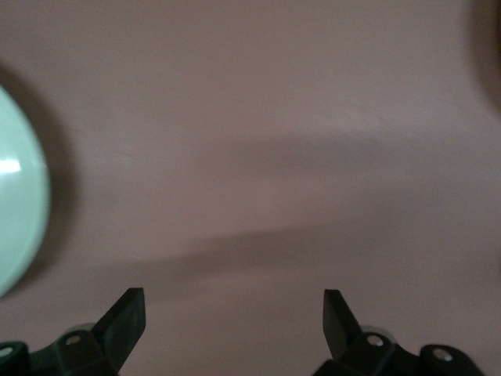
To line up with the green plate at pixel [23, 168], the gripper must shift left.
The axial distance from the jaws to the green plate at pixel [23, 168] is 2.4 inches.
